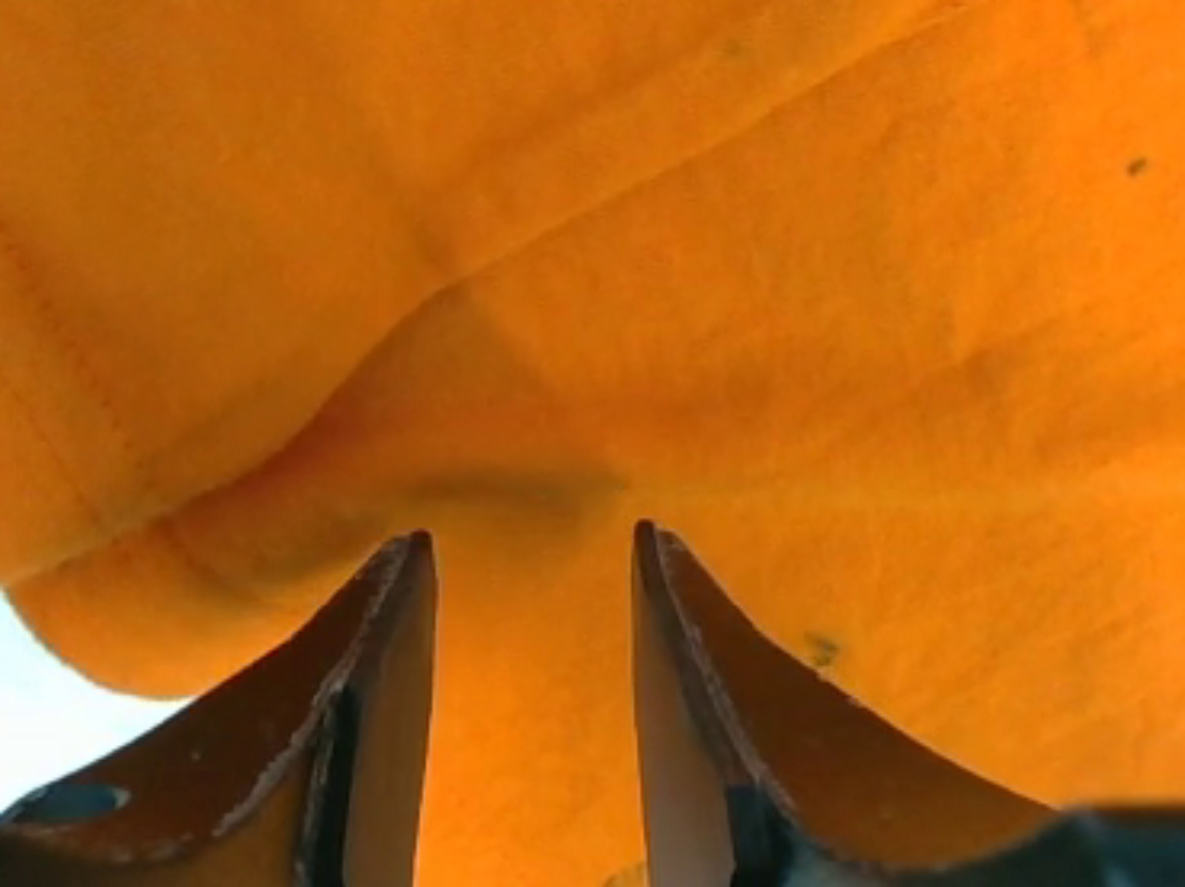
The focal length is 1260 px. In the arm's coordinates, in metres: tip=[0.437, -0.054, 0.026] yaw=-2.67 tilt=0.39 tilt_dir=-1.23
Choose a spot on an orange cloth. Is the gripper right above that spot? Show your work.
Orange cloth: at (895, 113)
Going straight down, the gripper lands at: (523, 516)
Gap right in the picture ≈ 0.042 m
Gap up in the picture ≈ 0.049 m
Picture right, in the arm's axes = (cos(yaw), sin(yaw)) = (cos(-2.67), sin(-2.67)) = (-0.891, -0.454)
Picture up, in the arm's axes = (-sin(yaw), cos(yaw)) = (0.454, -0.891)
Move = gap right × picture right + gap up × picture up = 0.042 × (-0.891, -0.454) + 0.049 × (0.454, -0.891) = (-0.015, -0.063) m
Goal = tip + move = (0.437, -0.054) + (-0.015, -0.063) = (0.422, -0.117) m
Distance to move = √((-0.015)² + (-0.063)²) = 0.065 m
Lined up (within 0.02 m)? 0.065 ≥ 0.02, so no
